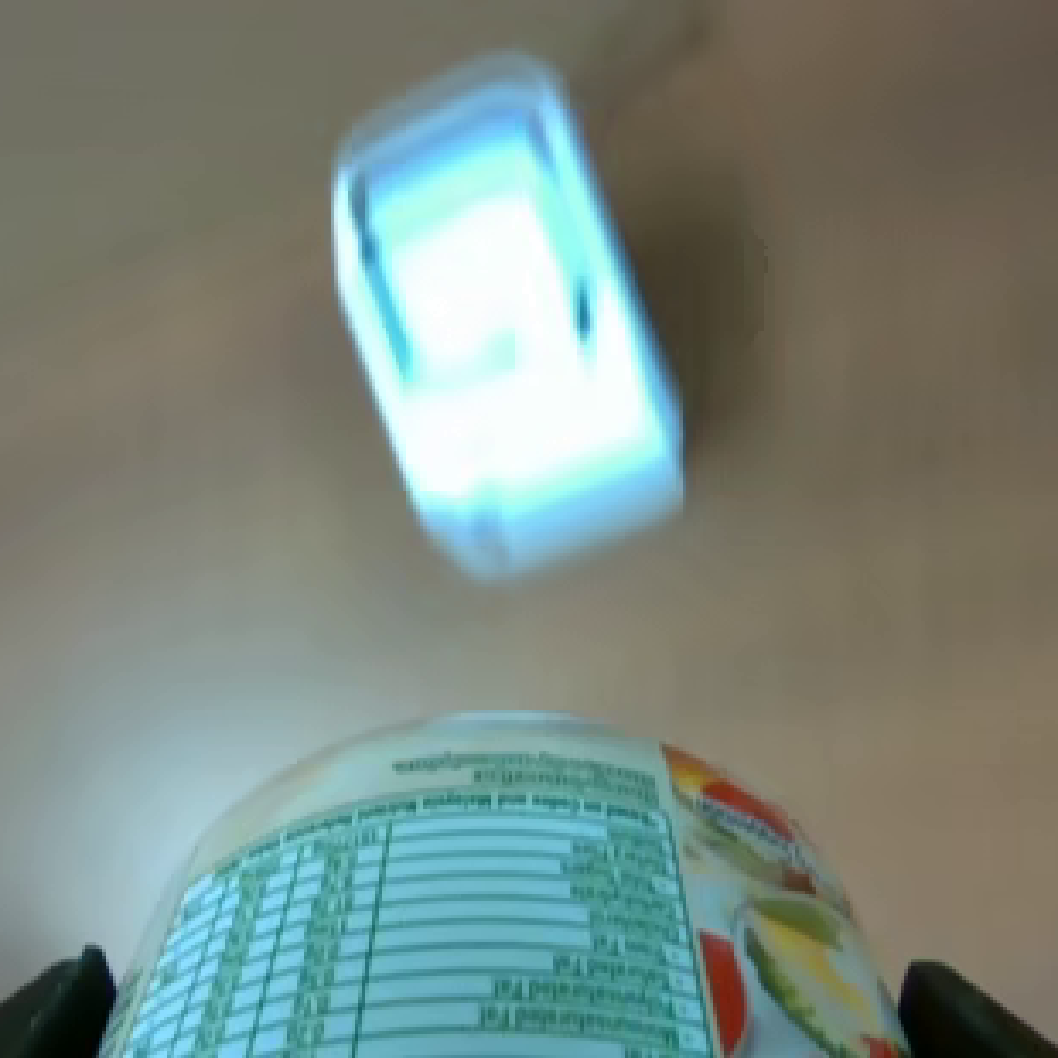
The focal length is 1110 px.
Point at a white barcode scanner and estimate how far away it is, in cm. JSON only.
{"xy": [489, 291], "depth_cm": 37.2}
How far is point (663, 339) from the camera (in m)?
0.428
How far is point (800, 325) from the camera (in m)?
0.408
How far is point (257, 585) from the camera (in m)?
0.470
